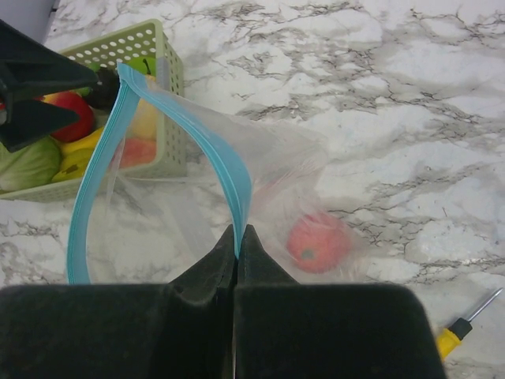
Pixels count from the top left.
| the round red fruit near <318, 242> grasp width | 7.3 centimeters |
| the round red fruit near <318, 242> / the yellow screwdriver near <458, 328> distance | 15.9 centimeters |
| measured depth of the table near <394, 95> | 38.3 centimeters |
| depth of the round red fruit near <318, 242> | 36.1 centimeters |
